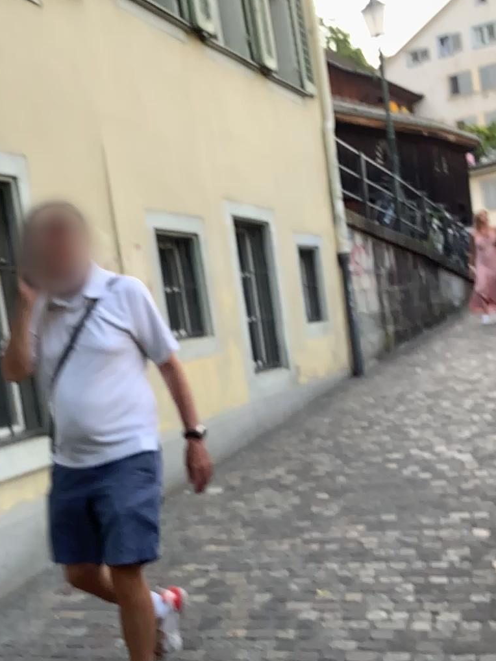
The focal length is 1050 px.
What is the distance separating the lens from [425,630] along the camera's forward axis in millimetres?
3838

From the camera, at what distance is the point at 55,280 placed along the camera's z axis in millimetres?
3407

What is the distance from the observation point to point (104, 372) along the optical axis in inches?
133

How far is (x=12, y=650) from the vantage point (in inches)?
162

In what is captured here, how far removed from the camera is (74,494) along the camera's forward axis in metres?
3.37

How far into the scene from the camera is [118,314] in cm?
336

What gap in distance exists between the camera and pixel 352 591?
14.4 ft

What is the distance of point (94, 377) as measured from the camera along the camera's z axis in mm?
3382
